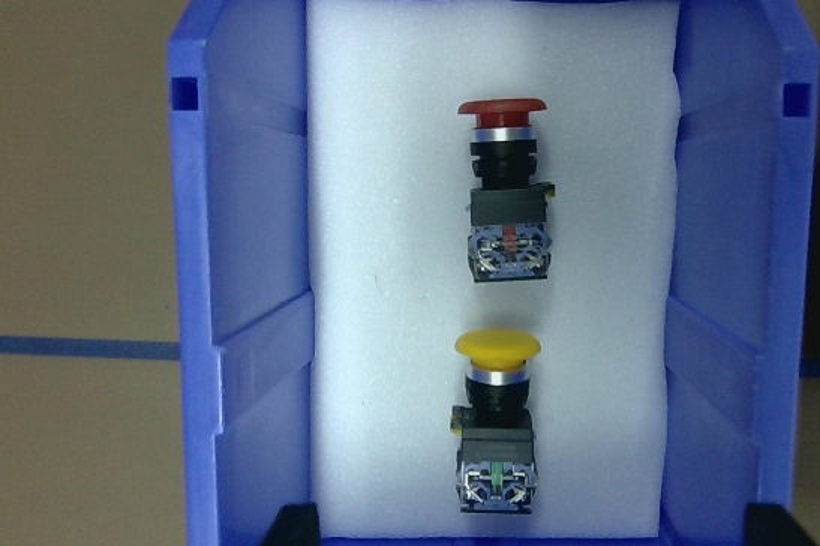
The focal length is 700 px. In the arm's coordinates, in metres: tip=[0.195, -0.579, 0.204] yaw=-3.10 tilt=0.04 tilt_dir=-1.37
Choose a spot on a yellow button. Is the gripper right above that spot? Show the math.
Yellow button: at (495, 350)
Going straight down, the gripper lands at: (517, 374)
Gap right in the image ≈ -0.010 m
Gap up in the image ≈ 0.010 m
Image right, in the arm's axes = (cos(yaw), sin(yaw)) = (cos(-3.10), sin(-3.10)) = (-0.999, -0.042)
Image up, in the arm's axes = (-sin(yaw), cos(yaw)) = (0.042, -0.999)
Move = gap right × image right + gap up × image up = -0.010 × (-0.999, -0.042) + 0.010 × (0.042, -0.999) = (0.010, -0.010) m
Target = tip + move = (0.195, -0.579) + (0.010, -0.010) = (0.205, -0.589) m
Length of the move = √(0.010² + (-0.010)²) = 0.014 m
Lined up (within 0.02 m)? 0.014 < 0.02, so yes
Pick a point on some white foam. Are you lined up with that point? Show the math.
White foam: at (395, 62)
Going straight down, the gripper lands at: (517, 374)
Gap right in the image ≈ -0.053 m
Gap up in the image ≈ 0.141 m
Image right, in the arm's axes = (cos(yaw), sin(yaw)) = (cos(-3.10), sin(-3.10)) = (-0.999, -0.042)
Image up, in the arm's axes = (-sin(yaw), cos(yaw)) = (0.042, -0.999)
Move = gap right × image right + gap up × image up = -0.053 × (-0.999, -0.042) + 0.141 × (0.042, -0.999) = (0.059, -0.139) m
Target = tip + move = (0.195, -0.579) + (0.059, -0.139) = (0.254, -0.718) m
Length of the move = √(0.059² + (-0.139)²) = 0.151 m
Lined up (within 0.02 m)? 0.151 ≥ 0.02, so no
